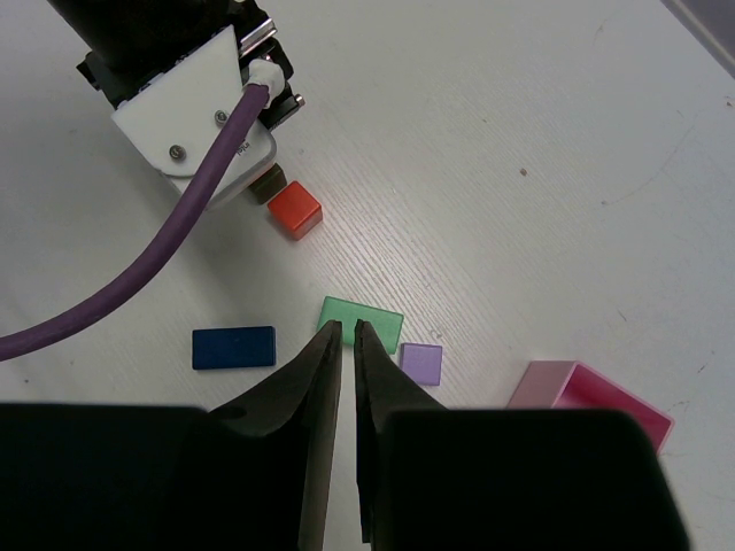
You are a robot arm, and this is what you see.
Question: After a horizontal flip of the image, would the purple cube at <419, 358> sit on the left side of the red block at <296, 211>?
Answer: yes

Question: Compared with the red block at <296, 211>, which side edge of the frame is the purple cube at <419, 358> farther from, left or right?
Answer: left

